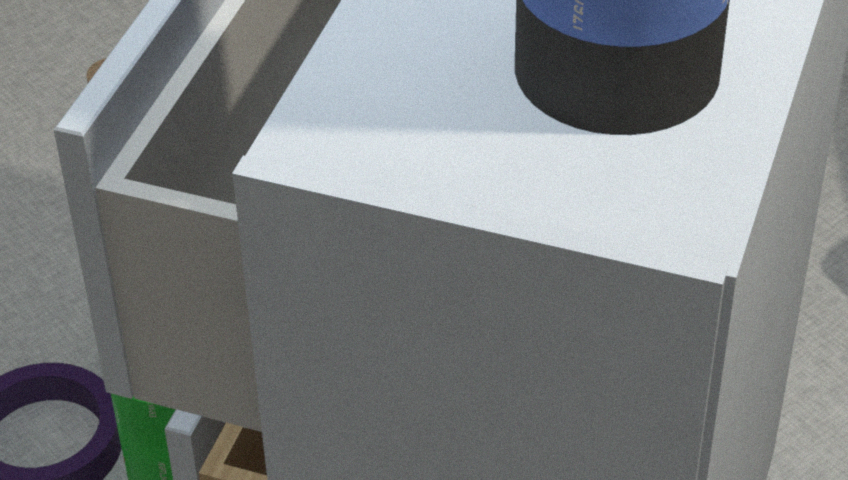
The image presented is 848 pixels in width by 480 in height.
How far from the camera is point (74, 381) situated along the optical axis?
3.975 ft

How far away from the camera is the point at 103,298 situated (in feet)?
2.456

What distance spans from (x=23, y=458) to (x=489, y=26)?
0.603 meters

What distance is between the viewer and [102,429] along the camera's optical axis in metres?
1.181

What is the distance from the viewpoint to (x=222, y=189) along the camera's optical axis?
814 millimetres

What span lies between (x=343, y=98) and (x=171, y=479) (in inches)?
18.97

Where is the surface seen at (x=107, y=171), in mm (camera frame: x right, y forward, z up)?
(-121, 714, 26)

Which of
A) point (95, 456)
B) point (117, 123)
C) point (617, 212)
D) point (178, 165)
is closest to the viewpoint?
point (617, 212)

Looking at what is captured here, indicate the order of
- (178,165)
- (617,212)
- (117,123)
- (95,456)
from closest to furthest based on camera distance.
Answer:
1. (617,212)
2. (117,123)
3. (178,165)
4. (95,456)

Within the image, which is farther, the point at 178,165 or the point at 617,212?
the point at 178,165

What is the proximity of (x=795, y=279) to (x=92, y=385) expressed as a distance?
475 mm

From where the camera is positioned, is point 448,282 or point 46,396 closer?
point 448,282

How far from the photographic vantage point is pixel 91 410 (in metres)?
1.222

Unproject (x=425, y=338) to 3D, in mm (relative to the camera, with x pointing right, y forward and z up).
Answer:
(1, 677, -36)

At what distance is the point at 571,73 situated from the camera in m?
0.651

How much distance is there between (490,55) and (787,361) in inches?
18.23

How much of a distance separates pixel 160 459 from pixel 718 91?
0.521m

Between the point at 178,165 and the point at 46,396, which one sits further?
the point at 46,396

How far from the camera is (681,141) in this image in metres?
0.661

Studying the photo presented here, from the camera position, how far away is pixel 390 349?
0.687m

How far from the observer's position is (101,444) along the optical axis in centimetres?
117.2

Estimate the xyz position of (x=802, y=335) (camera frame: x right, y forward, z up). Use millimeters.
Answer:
(256, 1263, -65)

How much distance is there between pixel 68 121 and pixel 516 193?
17.3 centimetres
